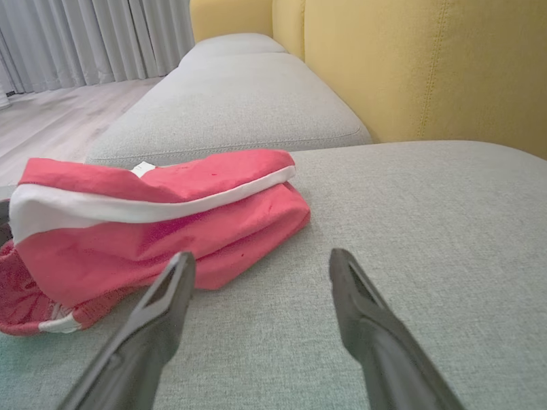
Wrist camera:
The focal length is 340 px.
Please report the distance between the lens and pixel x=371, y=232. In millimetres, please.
Its depth is about 263 mm.
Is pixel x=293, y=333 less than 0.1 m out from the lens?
no
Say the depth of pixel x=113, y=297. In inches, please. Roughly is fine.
8 in from the camera.
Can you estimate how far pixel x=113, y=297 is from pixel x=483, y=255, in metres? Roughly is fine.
I'd say 0.25 m.
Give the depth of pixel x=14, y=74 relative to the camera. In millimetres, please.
The depth is 3284 mm.
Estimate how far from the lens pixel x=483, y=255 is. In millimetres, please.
235 mm from the camera.
